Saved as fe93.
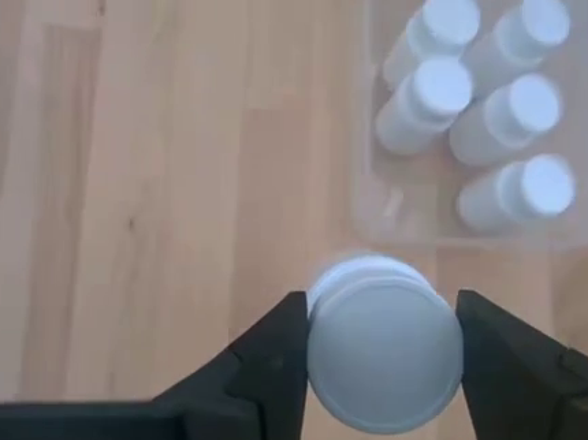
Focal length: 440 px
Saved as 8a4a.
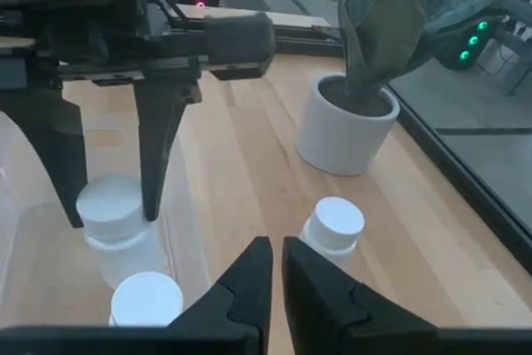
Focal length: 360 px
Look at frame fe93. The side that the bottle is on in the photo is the right.
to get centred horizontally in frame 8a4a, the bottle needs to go right.
